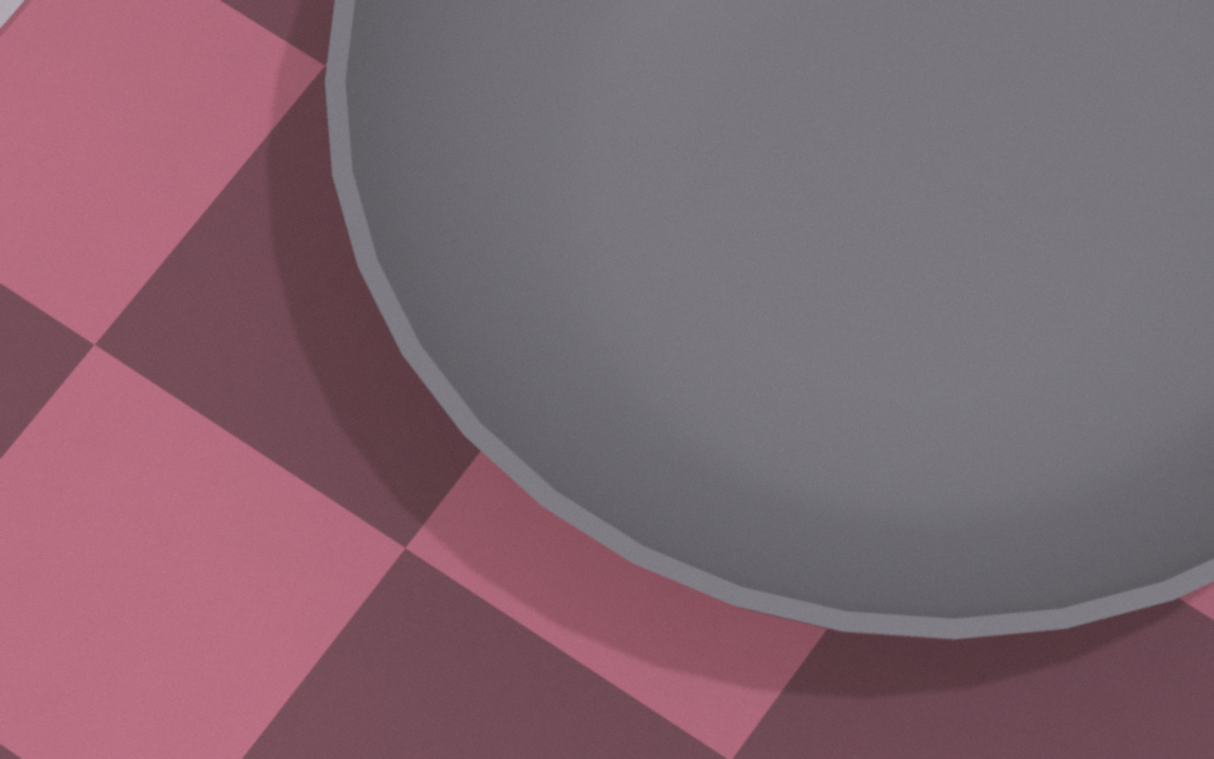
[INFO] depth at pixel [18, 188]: 26.9 in
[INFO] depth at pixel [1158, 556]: 24.8 in
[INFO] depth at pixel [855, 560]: 25.1 in
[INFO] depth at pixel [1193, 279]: 26.4 in
